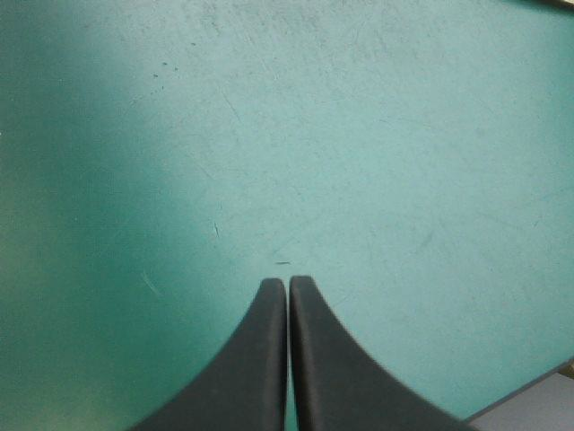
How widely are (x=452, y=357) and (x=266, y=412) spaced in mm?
253

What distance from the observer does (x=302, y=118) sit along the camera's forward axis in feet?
1.132

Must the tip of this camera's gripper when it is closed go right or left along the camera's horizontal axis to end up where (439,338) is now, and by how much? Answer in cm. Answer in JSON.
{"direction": "right", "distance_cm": 9.7}

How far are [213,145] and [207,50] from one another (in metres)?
0.090

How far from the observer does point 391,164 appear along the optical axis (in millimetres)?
330

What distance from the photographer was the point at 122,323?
28.3 cm

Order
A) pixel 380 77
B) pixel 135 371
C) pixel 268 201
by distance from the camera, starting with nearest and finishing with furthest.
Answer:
pixel 135 371
pixel 268 201
pixel 380 77

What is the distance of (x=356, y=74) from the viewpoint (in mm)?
362

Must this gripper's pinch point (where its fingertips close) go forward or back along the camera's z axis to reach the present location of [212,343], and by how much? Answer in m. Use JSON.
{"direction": "forward", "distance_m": 0.159}

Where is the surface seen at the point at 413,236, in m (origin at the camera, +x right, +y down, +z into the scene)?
(0.091, 0.030, 0.309)

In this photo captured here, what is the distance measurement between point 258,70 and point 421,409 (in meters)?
0.330

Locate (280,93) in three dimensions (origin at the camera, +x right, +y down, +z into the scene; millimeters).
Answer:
(-2, -80, 354)

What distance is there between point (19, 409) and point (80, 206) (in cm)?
12.9

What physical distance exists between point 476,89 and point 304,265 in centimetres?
20.2

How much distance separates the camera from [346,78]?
1.183 feet

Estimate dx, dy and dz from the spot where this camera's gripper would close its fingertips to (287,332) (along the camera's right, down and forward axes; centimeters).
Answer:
(-0.1, 0.0, -2.0)

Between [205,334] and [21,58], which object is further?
[21,58]

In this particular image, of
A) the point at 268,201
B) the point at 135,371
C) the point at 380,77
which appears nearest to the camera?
the point at 135,371

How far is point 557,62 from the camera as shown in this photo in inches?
14.56

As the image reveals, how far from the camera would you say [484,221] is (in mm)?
315

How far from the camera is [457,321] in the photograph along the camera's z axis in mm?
288

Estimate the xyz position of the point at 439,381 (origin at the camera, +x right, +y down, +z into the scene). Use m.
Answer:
(0.095, 0.115, 0.274)

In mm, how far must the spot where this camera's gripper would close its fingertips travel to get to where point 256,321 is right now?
30

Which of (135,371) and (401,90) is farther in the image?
(401,90)

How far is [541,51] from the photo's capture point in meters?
0.374

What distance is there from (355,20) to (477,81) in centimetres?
11.4

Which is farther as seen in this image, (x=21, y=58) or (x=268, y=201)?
(x=21, y=58)
